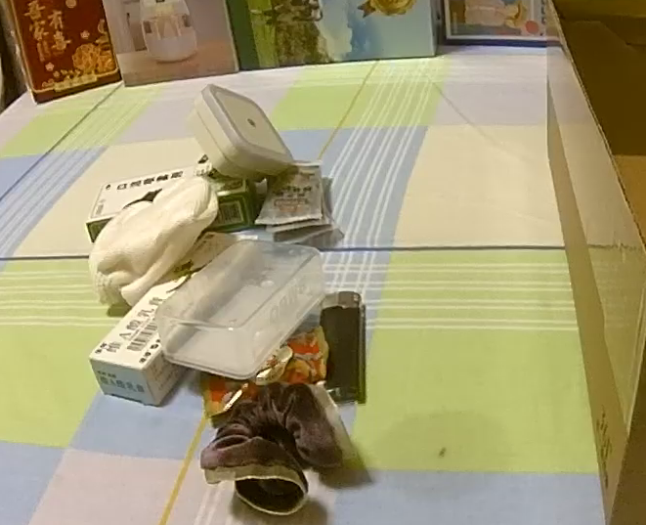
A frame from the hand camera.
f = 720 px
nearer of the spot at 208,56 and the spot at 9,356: the spot at 9,356
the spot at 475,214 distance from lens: 47 cm
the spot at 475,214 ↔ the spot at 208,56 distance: 40 cm
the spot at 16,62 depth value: 171 cm
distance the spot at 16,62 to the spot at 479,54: 140 cm
